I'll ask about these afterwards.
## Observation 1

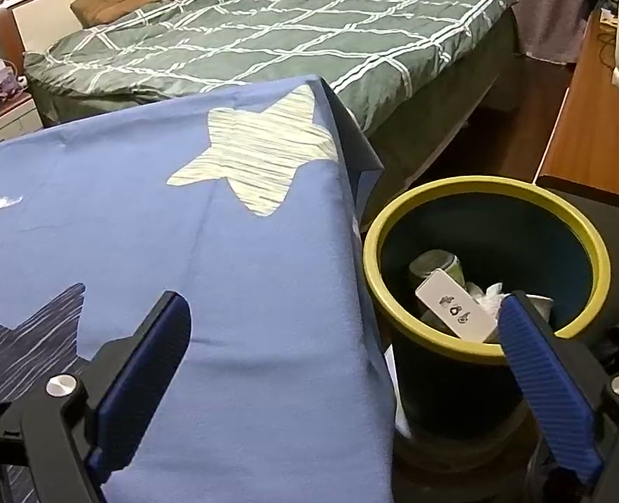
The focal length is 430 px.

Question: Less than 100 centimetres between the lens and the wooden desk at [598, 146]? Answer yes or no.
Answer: yes

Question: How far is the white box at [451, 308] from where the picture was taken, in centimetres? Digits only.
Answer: 33.9

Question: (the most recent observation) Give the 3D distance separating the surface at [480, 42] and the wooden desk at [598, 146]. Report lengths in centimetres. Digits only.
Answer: 104.1

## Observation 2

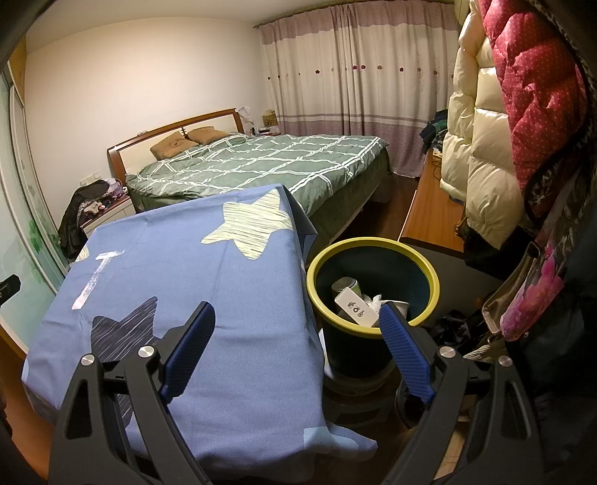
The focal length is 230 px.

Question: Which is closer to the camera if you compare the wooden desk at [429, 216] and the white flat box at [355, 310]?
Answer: white flat box

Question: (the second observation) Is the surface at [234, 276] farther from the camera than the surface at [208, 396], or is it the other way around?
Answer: surface at [234, 276]

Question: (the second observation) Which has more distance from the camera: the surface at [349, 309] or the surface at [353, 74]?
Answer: surface at [353, 74]

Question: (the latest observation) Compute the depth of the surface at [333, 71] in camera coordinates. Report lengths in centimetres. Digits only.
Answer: 241.2

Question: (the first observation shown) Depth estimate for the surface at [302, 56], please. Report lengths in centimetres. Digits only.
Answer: 119.0

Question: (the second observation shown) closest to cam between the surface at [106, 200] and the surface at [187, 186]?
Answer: surface at [187, 186]

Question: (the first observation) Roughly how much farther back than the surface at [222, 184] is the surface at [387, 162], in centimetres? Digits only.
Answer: 70.6

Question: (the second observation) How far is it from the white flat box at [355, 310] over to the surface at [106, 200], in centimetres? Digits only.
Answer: 233.4

